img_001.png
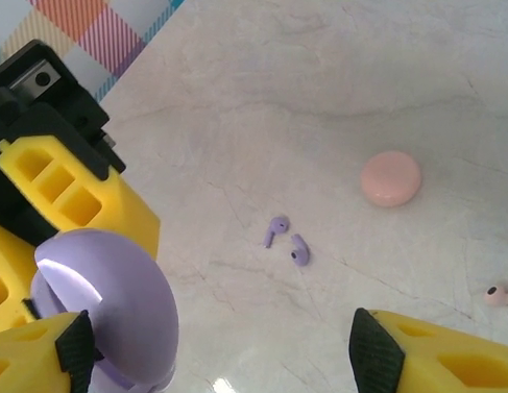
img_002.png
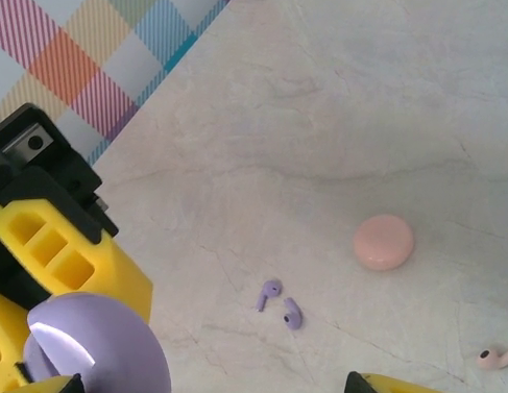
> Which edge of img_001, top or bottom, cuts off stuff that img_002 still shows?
top
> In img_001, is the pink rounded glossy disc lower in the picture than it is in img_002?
no
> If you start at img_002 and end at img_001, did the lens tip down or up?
down
